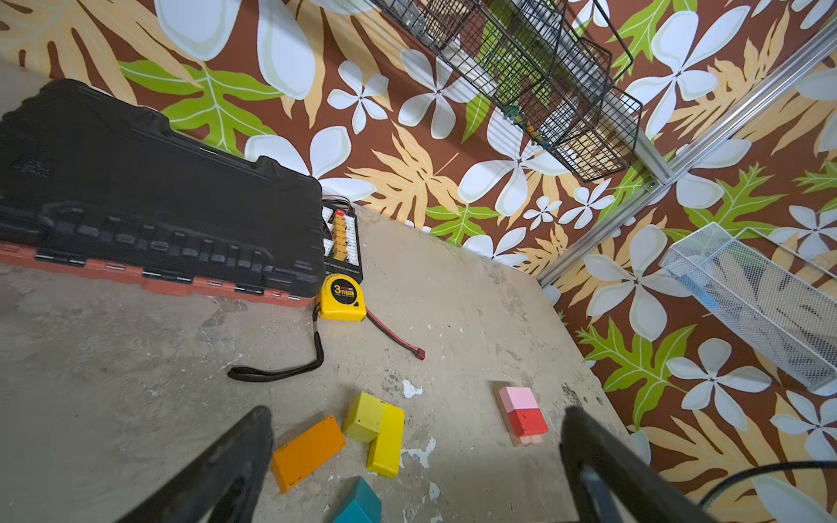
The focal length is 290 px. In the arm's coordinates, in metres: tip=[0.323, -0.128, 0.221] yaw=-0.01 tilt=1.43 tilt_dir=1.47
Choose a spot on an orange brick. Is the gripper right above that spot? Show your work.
Orange brick: pixel (294, 462)
Going straight down, the gripper lands: below the image
Error right in the image ≈ 0.014 m
Error up in the image ≈ 0.055 m
Image right, in the arm's axes = (cos(yaw), sin(yaw)) = (cos(-0.01), sin(-0.01)) = (1.000, -0.010)
Image up, in the arm's axes = (-sin(yaw), cos(yaw)) = (0.010, 1.000)
Move = error right × image right + error up × image up = 0.014 × (1.000, -0.010) + 0.055 × (0.010, 1.000) = (0.015, 0.055) m
Goal = tip + move = (0.323, -0.128) + (0.015, 0.055) = (0.338, -0.073) m
Distance to move = √(0.015² + 0.055²) = 0.057 m
Lined up (within 0.02 m)? 0.057 ≥ 0.02, so no
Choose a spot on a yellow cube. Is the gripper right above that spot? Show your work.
Yellow cube: pixel (385, 449)
Going straight down, the gripper lands: below the image
Error right in the image ≈ 0.095 m
Error up in the image ≈ 0.081 m
Image right, in the arm's axes = (cos(yaw), sin(yaw)) = (cos(-0.01), sin(-0.01)) = (1.000, -0.010)
Image up, in the arm's axes = (-sin(yaw), cos(yaw)) = (0.010, 1.000)
Move = error right × image right + error up × image up = 0.095 × (1.000, -0.010) + 0.081 × (0.010, 1.000) = (0.096, 0.080) m
Goal = tip + move = (0.323, -0.128) + (0.096, 0.080) = (0.419, -0.048) m
Distance to move = √(0.096² + 0.080²) = 0.125 m
Lined up (within 0.02 m)? 0.125 ≥ 0.02, so no
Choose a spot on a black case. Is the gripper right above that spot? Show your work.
Black case: pixel (114, 189)
Going straight down, the gripper lands: below the image
Error right in the image ≈ -0.204 m
Error up in the image ≈ 0.187 m
Image right, in the arm's axes = (cos(yaw), sin(yaw)) = (cos(-0.01), sin(-0.01)) = (1.000, -0.010)
Image up, in the arm's axes = (-sin(yaw), cos(yaw)) = (0.010, 1.000)
Move = error right × image right + error up × image up = -0.204 × (1.000, -0.010) + 0.187 × (0.010, 1.000) = (-0.202, 0.189) m
Goal = tip + move = (0.323, -0.128) + (-0.202, 0.189) = (0.121, 0.061) m
Distance to move = √((-0.202)² + 0.189²) = 0.277 m
Lined up (within 0.02 m)? 0.277 ≥ 0.02, so no
